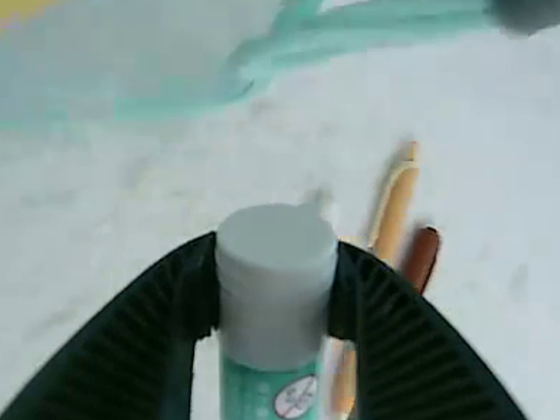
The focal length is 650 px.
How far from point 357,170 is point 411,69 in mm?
63

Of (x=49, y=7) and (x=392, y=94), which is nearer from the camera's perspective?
(x=49, y=7)

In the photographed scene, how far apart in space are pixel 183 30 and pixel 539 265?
23.0 centimetres

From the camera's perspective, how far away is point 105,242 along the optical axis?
0.272 m

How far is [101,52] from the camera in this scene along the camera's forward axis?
0.902 feet

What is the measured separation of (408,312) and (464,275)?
0.790 feet

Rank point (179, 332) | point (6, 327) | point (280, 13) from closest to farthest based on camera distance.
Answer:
point (179, 332) < point (6, 327) < point (280, 13)

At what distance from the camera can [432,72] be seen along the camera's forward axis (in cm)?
33.9

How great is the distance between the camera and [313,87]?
0.312 meters

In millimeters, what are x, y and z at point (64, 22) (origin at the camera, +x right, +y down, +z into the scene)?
(-88, -77, 270)

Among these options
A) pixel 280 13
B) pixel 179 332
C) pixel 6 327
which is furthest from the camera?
pixel 280 13

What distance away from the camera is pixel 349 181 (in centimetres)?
31.7

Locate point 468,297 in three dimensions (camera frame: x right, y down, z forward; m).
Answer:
(0.100, 0.046, 0.341)

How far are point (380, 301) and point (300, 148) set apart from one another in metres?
0.197

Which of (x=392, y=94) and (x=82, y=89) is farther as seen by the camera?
(x=392, y=94)

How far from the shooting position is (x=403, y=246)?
325 mm

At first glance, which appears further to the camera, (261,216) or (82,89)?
(82,89)

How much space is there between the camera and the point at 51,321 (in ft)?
0.865

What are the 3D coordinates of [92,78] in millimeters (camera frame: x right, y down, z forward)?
(-78, -55, 273)

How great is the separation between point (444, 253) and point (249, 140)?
12.0 cm

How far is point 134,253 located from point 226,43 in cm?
10.3

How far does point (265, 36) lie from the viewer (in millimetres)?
302

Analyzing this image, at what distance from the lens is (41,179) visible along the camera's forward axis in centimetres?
26.4
